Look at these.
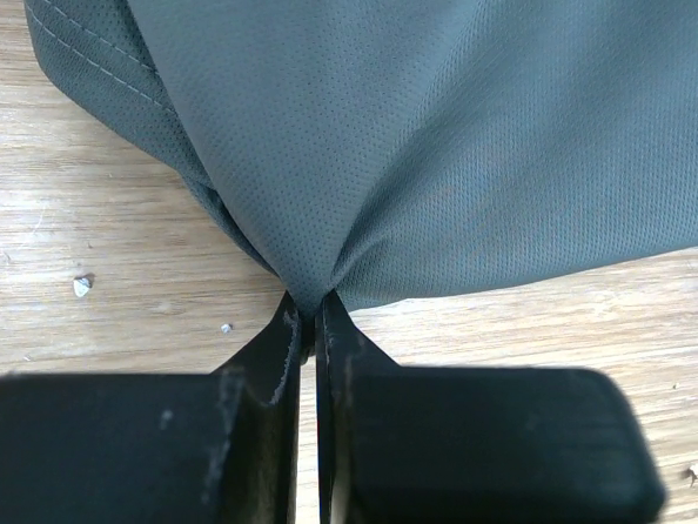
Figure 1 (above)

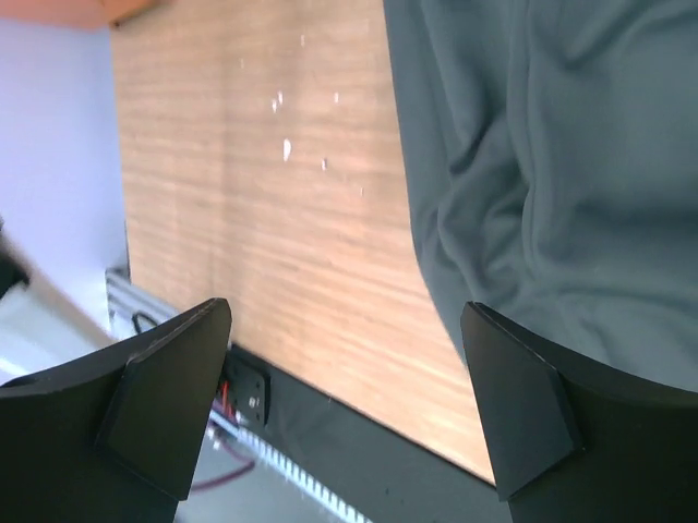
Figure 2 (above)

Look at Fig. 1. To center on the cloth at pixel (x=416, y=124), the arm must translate right.
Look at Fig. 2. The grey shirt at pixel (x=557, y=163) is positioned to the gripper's right.
